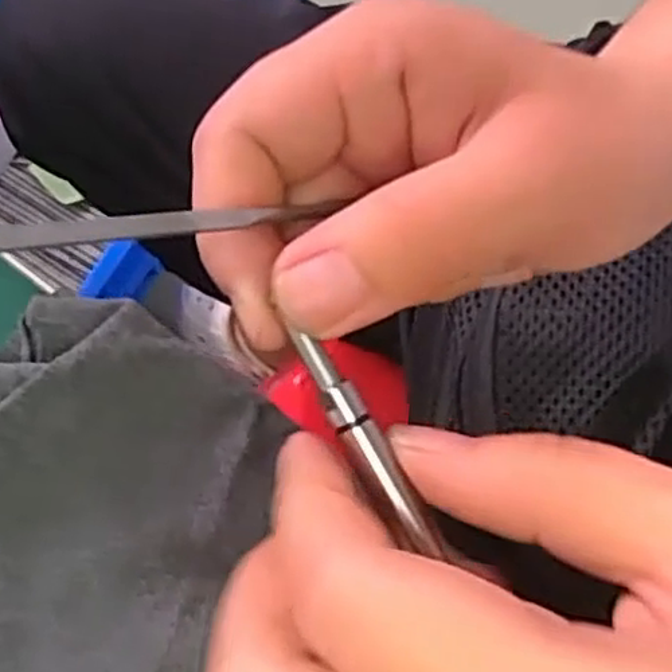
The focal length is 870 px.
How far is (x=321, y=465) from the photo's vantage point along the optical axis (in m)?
0.150

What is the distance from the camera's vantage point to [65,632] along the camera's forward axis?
17.5 cm

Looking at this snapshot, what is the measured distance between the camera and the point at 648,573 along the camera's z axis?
147 millimetres

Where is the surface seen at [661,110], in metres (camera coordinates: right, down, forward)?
(0.063, -0.045, 0.184)

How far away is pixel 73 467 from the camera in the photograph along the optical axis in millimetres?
178

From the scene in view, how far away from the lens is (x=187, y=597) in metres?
0.183

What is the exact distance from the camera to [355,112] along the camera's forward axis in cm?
16.5

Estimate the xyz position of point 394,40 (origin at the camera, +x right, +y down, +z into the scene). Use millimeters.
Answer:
(10, -56, 164)

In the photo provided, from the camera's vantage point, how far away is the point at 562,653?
0.118 metres

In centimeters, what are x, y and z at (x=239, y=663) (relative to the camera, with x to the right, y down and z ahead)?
(-1.5, 4.8, 13.2)

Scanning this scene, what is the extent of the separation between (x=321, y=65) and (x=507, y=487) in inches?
3.24

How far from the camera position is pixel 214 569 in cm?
18.5

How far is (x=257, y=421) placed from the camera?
193 millimetres

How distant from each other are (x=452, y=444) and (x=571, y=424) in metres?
0.147
